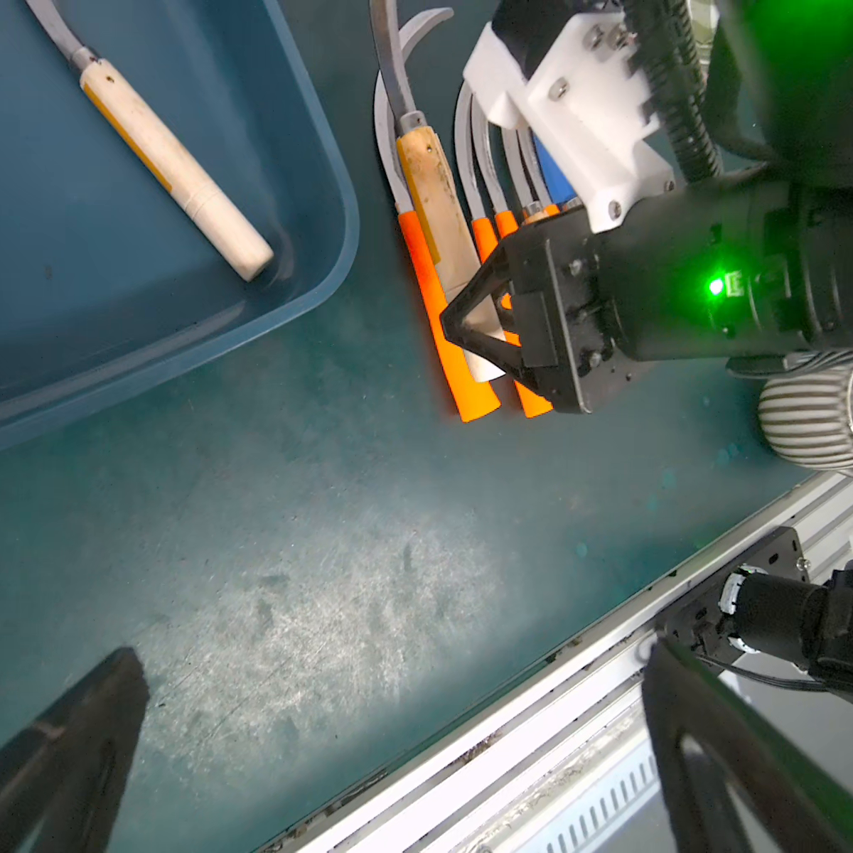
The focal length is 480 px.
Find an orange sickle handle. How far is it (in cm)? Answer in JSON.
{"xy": [476, 401], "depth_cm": 33.3}
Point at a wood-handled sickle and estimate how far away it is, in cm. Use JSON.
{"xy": [116, 99], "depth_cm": 25.8}
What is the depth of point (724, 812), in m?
0.076
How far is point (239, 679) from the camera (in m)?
0.285
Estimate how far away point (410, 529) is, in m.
0.333
